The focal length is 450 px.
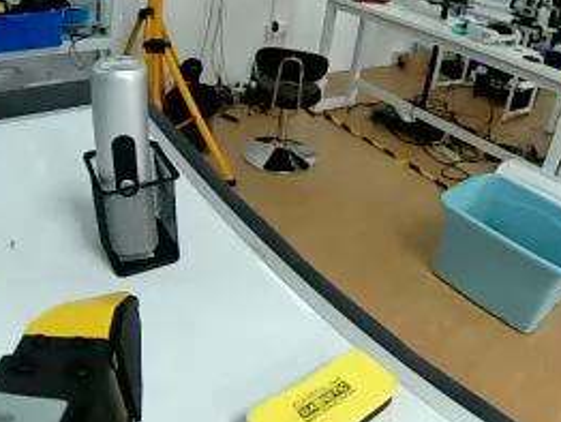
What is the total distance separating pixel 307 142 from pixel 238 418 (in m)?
2.193

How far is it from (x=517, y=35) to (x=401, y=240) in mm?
1087

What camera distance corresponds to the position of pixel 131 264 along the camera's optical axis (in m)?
0.417

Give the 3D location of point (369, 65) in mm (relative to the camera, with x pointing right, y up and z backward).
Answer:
(755, 1257, -3705)

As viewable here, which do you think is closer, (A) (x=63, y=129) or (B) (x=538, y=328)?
(A) (x=63, y=129)

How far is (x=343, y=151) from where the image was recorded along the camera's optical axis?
2.372 m

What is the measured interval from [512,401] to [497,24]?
5.389 ft

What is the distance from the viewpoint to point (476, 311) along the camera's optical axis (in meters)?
1.449

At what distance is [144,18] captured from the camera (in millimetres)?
1967

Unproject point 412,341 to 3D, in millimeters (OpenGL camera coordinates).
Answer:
(390, -427, -1352)

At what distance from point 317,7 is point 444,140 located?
1.363 m

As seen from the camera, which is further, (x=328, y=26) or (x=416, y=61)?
(x=416, y=61)

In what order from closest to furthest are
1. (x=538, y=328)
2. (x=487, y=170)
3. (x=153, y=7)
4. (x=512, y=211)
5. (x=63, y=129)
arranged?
(x=63, y=129) < (x=538, y=328) < (x=512, y=211) < (x=153, y=7) < (x=487, y=170)

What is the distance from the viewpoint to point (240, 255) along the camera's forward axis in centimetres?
46.7

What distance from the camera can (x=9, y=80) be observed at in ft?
6.379

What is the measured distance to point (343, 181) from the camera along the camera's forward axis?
7.014 feet

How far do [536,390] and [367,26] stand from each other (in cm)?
225.0

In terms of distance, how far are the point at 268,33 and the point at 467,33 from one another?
1.533m

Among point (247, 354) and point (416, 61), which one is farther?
point (416, 61)

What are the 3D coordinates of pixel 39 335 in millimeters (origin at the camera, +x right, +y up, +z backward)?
(-53, -29, -86)

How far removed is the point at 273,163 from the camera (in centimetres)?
220.1

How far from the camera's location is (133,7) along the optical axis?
90.06 inches

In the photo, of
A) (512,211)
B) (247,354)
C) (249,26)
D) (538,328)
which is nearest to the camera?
(247,354)
